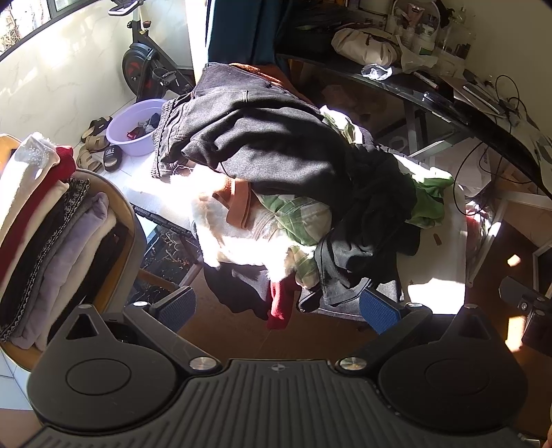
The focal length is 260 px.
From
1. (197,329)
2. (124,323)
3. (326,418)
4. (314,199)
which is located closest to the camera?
(326,418)

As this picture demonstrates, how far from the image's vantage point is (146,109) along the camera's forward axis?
4.693 feet

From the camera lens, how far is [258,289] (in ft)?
1.836

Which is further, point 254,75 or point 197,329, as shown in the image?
point 197,329

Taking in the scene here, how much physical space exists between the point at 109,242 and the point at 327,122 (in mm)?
638

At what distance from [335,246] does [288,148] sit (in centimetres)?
22.4

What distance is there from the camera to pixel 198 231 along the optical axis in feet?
1.683

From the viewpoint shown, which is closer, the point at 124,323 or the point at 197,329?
the point at 124,323

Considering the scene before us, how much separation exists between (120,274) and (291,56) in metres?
0.818

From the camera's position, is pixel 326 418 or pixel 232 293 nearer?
pixel 326 418

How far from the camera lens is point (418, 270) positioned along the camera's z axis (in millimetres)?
572

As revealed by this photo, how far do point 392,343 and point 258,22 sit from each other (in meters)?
0.825

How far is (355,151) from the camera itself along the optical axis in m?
0.574

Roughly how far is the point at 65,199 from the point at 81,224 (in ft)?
0.259

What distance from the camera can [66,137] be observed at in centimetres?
131.0

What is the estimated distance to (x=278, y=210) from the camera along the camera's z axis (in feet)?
1.663

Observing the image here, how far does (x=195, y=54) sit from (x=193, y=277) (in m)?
0.912

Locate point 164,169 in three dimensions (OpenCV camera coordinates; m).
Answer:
(-0.286, -0.151, 0.588)

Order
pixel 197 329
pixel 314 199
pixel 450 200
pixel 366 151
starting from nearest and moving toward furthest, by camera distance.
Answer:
pixel 314 199, pixel 366 151, pixel 450 200, pixel 197 329

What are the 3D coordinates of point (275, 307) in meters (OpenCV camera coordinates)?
(-0.007, 0.174, 0.561)

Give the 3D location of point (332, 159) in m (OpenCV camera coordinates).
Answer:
(0.112, -0.148, 0.523)

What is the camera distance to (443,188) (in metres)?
0.675

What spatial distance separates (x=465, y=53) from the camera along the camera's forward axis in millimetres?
647
